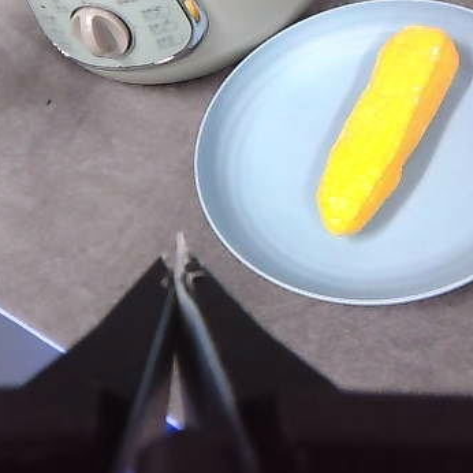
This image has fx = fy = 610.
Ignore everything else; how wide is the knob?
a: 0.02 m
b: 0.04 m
b
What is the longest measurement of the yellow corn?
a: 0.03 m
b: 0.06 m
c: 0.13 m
c
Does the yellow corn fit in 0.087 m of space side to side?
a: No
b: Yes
b
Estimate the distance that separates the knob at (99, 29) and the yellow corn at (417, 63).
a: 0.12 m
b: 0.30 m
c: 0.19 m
c
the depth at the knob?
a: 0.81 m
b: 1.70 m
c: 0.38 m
c
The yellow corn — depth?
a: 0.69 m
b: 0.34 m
b
